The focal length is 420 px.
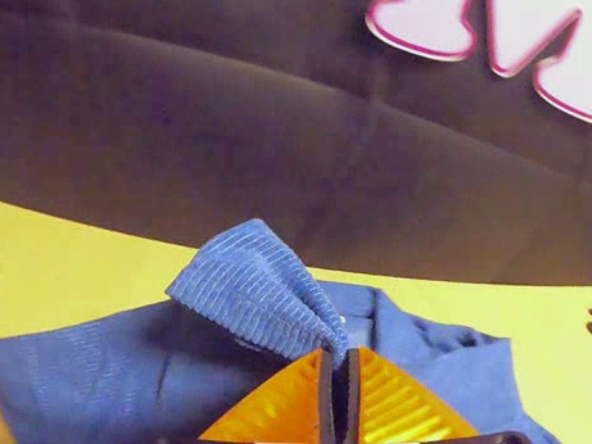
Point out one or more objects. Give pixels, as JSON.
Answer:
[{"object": "sleeve cuff", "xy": [253, 298]}, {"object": "blue ribbed button-up shirt", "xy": [118, 385]}]

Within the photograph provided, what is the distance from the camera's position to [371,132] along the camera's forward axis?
41.4cm

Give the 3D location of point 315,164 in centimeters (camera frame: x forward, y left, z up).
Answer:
(42.7, -2.0, 6.8)

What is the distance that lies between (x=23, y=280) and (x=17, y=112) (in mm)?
202

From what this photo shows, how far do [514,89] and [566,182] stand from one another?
8.02 inches

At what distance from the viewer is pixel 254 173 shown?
1.386 ft

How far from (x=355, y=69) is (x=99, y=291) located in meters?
0.375

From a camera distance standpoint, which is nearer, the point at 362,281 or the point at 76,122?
the point at 76,122

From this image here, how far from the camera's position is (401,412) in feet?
0.320

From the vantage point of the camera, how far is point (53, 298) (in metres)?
0.378

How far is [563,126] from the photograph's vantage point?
1.428ft

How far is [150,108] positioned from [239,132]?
0.093 metres

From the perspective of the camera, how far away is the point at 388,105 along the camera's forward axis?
397mm

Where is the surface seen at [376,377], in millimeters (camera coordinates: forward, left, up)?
(121, -24, -57)

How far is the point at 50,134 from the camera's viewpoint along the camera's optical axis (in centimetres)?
36.1

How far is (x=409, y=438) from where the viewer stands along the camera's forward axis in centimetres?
8.5

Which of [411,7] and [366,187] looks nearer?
[411,7]
